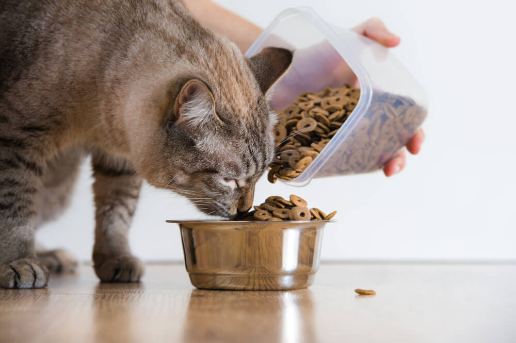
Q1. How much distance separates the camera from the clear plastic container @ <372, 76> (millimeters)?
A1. 631

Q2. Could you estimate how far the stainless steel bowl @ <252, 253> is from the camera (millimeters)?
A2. 561

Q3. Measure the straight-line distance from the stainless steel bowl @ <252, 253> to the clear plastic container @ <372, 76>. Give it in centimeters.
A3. 18.3

